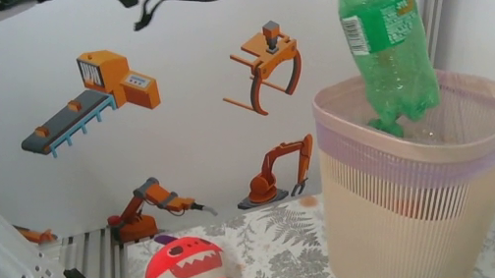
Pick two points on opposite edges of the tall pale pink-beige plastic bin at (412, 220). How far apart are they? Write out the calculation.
Real size ≈ 24.3 cm
Opposite edges: (319, 156), (493, 217)
Size in pixels = √((493 - 319)² + (217 - 156)²) = 184 px
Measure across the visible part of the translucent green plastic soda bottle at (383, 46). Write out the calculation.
Real size ≈ 5.9 cm
Opposite edges: (352, 56), (425, 34)
Size in pixels = √((425 - 352)² + (56 - 34)²) = 76 px
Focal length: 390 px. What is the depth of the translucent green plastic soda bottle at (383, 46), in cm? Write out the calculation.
Depth = focal length × real size / size in pixels = 390 × 5.9 / 76 = 30.3 cm
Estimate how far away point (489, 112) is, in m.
0.560
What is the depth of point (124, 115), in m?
0.702
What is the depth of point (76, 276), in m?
0.472
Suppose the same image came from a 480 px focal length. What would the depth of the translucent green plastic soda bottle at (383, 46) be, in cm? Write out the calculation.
Depth = focal length × real size / size in pixels = 480 × 5.9 / 76 = 37.3 cm
